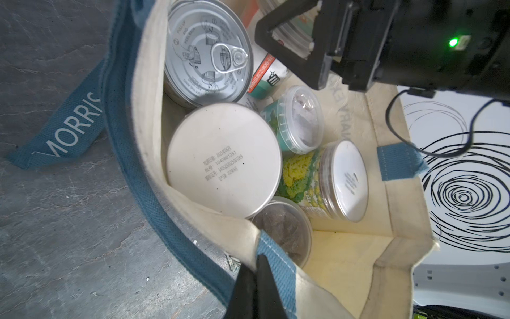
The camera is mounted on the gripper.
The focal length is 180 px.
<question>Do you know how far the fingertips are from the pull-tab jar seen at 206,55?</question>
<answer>14.4 centimetres.</answer>
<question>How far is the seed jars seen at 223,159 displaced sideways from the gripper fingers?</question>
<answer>2.1 centimetres left.</answer>
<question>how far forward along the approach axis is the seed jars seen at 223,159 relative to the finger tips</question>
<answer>5.2 centimetres.</answer>
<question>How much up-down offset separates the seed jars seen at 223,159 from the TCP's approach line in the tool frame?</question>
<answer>3.1 centimetres up.</answer>
